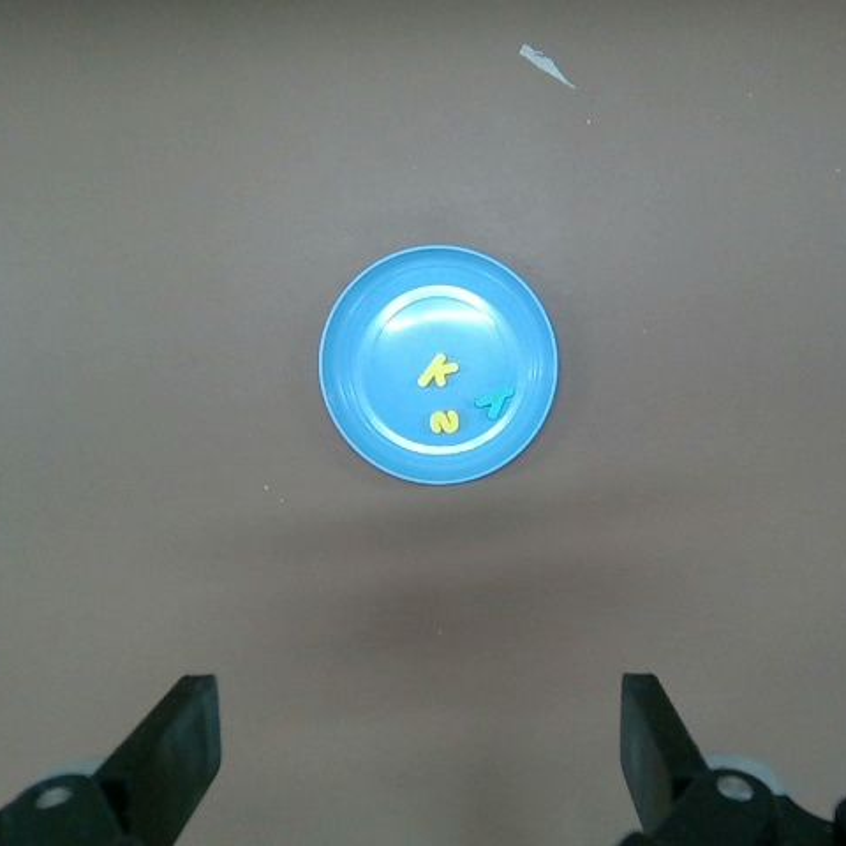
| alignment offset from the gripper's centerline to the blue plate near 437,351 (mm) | left: 14, up: 92 |
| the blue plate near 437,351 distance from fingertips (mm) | 436 |
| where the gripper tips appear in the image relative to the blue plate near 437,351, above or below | below |
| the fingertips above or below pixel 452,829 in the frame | above |
